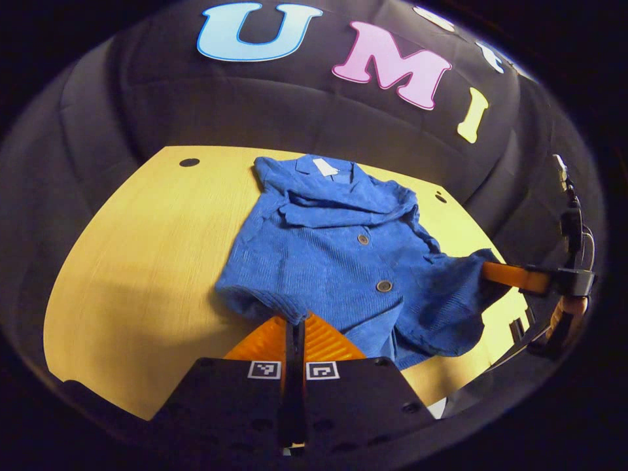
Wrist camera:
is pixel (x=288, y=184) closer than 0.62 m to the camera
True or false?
true
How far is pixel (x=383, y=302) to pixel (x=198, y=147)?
0.68 m
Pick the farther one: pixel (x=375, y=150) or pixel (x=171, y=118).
pixel (x=375, y=150)
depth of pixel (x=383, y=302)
0.23 m
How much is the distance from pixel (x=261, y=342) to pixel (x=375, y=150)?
0.74 m
